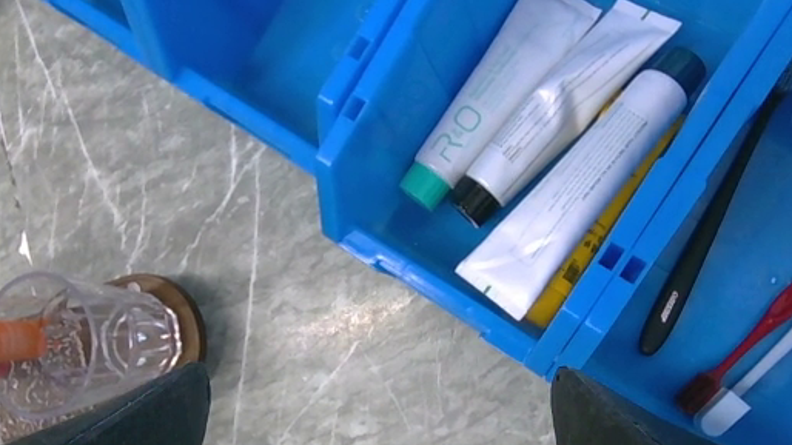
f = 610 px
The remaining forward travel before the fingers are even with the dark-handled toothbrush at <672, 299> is 0.144 meters.
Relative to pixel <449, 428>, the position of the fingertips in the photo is higher.
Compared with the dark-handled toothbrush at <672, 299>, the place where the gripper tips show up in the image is lower.
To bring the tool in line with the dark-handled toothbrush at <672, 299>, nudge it right.
